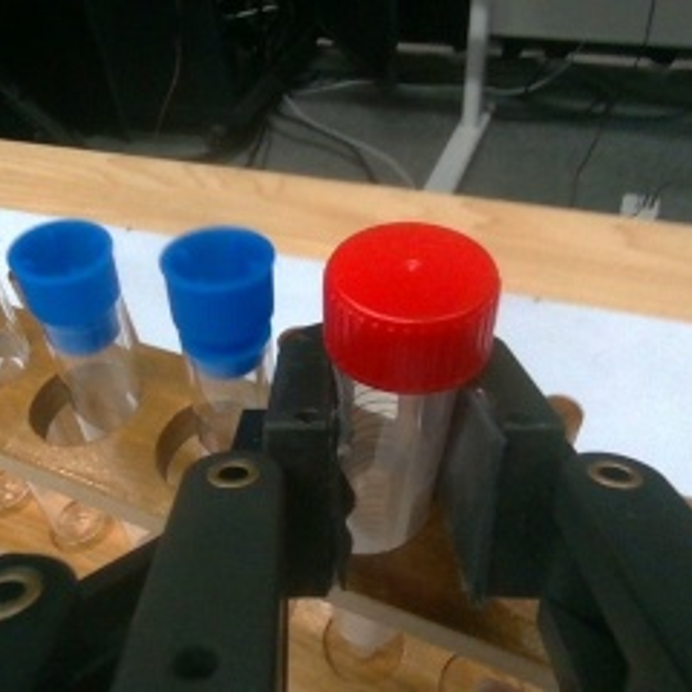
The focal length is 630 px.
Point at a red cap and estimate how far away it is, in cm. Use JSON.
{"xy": [413, 278], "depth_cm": 6.7}
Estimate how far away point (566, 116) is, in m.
1.64
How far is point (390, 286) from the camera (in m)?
0.07
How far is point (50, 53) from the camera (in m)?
1.37
